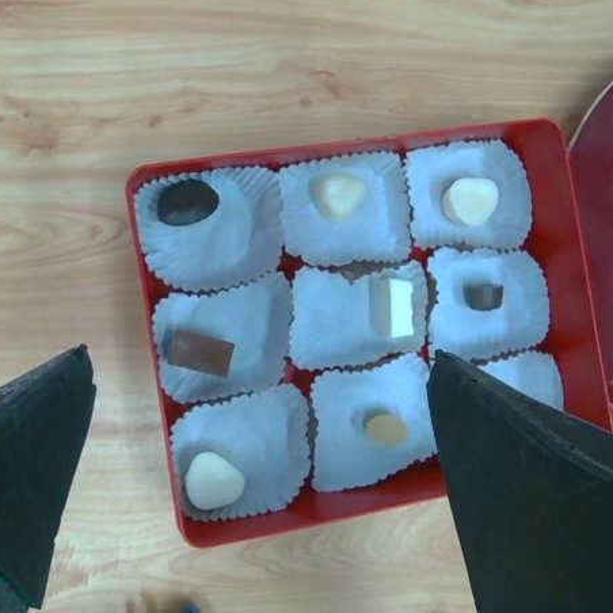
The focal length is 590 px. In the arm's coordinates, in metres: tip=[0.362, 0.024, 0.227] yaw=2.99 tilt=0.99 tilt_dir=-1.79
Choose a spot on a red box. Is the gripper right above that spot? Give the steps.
Red box: at (536, 139)
Spot straight below the gripper: (223, 352)
Error right in the picture ≈ 0.185 m
Error up in the picture ≈ 0.130 m
Picture right, in the arm's axes = (cos(yaw), sin(yaw)) = (cos(2.99), sin(2.99)) = (-0.989, 0.151)
Picture up, in the arm's axes = (-sin(yaw), cos(yaw)) = (-0.151, -0.989)
Move = error right × picture right + error up × picture up = 0.185 × (-0.989, 0.151) + 0.130 × (-0.151, -0.989) = (-0.203, -0.101) m
Goal = tip + move = (0.362, 0.024) + (-0.203, -0.101) = (0.159, -0.077) m
Distance to move = √((-0.203)² + (-0.101)²) = 0.227 m
Lined up (within 0.02 m)? 0.227 ≥ 0.02, so no
